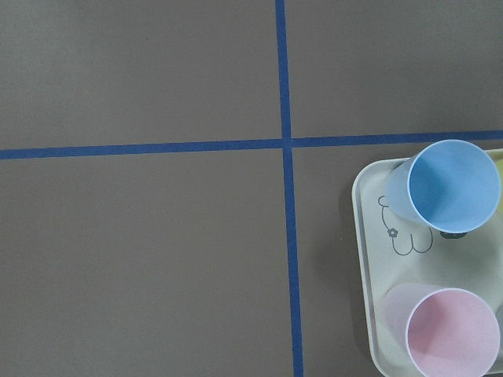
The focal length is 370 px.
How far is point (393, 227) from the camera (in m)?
0.373
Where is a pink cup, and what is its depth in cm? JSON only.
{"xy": [452, 331], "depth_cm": 33.7}
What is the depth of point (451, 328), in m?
0.339
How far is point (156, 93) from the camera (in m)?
0.384
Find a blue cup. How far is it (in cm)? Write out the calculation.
Location: (452, 188)
Opposite edges: (419, 152), (473, 229)
Span in the image = √((473 − 419)² + (229 − 152)²) = 94 px
Physical span ≈ 8.4 cm
Depth = focal length × physical span ÷ span in the image = 370 × 8.4 ÷ 94 = 33.1 cm
